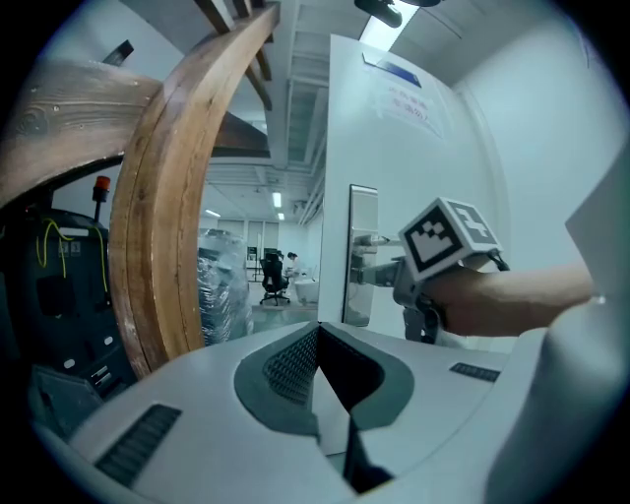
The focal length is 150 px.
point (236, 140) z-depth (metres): 0.72
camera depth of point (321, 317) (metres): 0.30
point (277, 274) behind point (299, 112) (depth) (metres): 1.69
